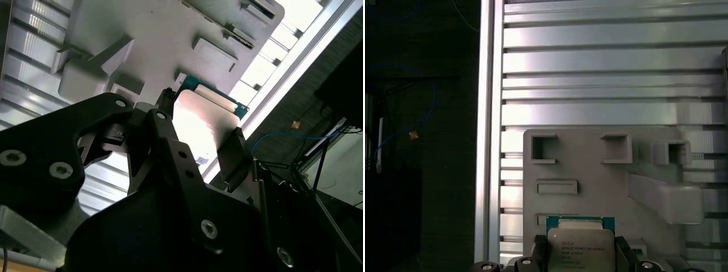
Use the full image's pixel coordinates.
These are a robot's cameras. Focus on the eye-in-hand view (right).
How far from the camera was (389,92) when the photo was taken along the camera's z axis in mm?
1131

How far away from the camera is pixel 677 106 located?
31.2 cm

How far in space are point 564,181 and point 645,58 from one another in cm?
21.1

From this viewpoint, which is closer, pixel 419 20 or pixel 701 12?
pixel 701 12

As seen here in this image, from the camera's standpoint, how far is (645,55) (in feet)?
1.048

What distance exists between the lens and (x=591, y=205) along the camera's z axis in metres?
0.306

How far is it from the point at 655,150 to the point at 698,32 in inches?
7.22

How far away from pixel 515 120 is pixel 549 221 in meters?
0.212

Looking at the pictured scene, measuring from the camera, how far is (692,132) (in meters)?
0.307

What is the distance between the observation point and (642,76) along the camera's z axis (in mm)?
319

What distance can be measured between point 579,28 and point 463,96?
38.90 inches

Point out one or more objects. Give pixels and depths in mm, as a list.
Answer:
- grey fixture tray [586, 170]: 310 mm
- cpu [580, 245]: 127 mm

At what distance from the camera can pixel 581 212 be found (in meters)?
0.305

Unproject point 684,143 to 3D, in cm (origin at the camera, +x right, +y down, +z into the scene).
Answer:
(16.4, 0.6, 26.7)

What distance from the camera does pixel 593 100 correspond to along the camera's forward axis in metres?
0.323

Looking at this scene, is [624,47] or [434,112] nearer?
[624,47]

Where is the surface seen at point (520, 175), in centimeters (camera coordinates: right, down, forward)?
(-3.7, 5.2, 32.4)
